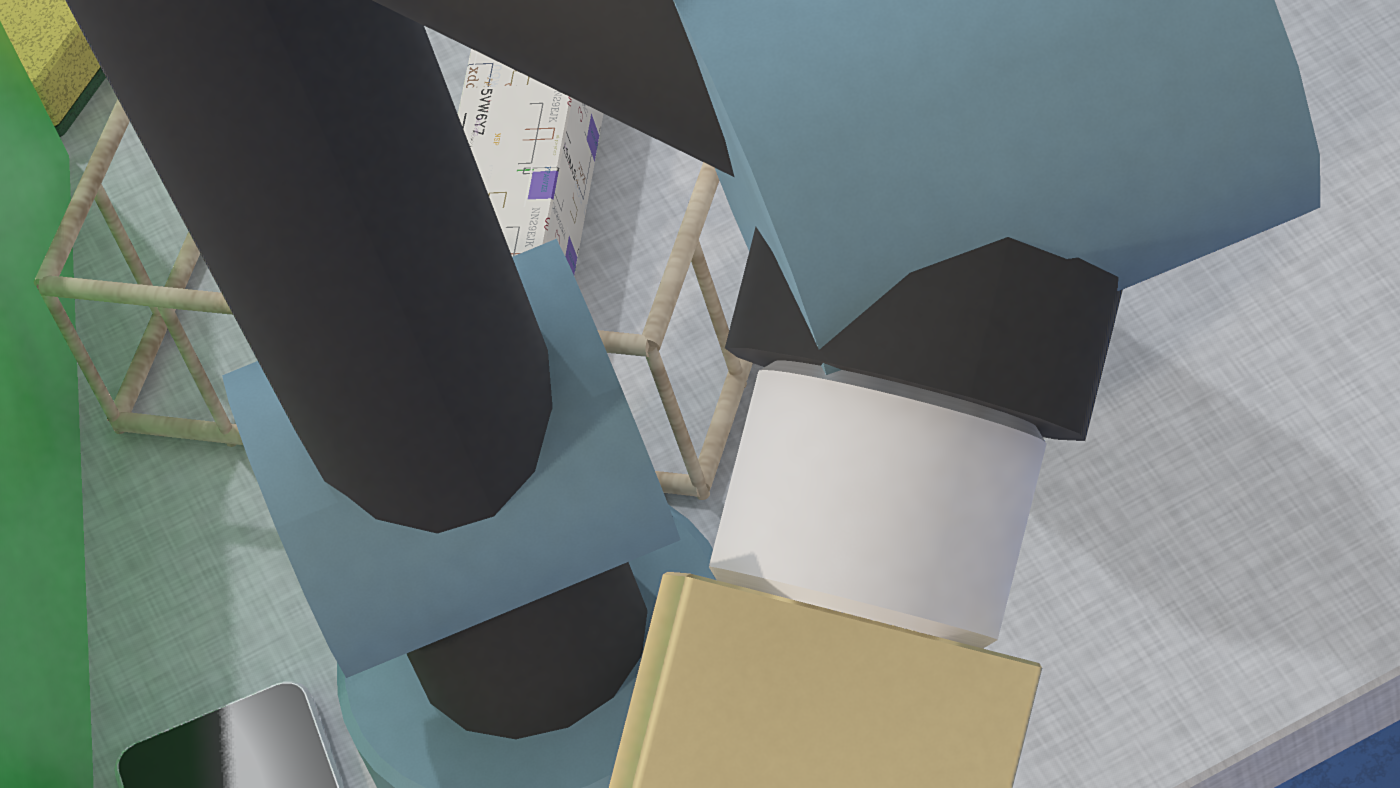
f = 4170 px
From the camera's point of view, is the surface at (909, 677) or the surface at (239, 580) farther away?
the surface at (239, 580)

Estimate the camera's range to the surface at (600, 344). Answer in cm. Say it as you would aloud.
one hundred thirty-one centimetres

please estimate depth for the surface at (181, 69)
Answer in cm. Say it as you would aloud.
one hundred four centimetres

Less than 100 centimetres from the camera: is that where the surface at (456, 79) is? Reply YES or NO.
NO

What's the camera's distance to the surface at (421, 574), in cm? Say it as you would aloud.
one hundred thirty-two centimetres

Is the surface at (465, 622) in excess of 300 centimetres from the lens? Reply YES or NO.
NO

